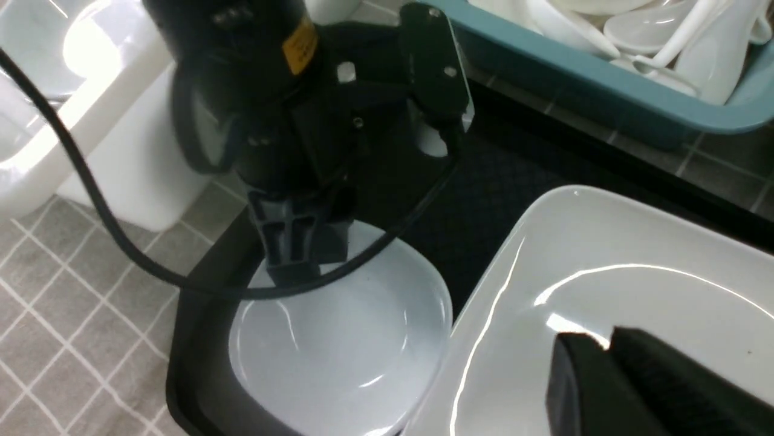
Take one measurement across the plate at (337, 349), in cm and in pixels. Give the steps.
True size ≈ 13.9 cm
Edge pixels: (250, 395), (451, 314)
Size in the image = √((451 - 250)² + (395 - 314)²) = 217 px
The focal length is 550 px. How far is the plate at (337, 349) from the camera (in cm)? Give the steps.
Distance from the camera = focal length × true size / size in the image = 550 × 13.9 / 217 = 35.2 cm
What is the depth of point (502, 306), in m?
0.34
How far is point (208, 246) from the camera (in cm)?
39.8
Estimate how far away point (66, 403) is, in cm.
37.4
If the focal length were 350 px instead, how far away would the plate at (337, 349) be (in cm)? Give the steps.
Distance from the camera = focal length × true size / size in the image = 350 × 13.9 / 217 = 22.4 cm
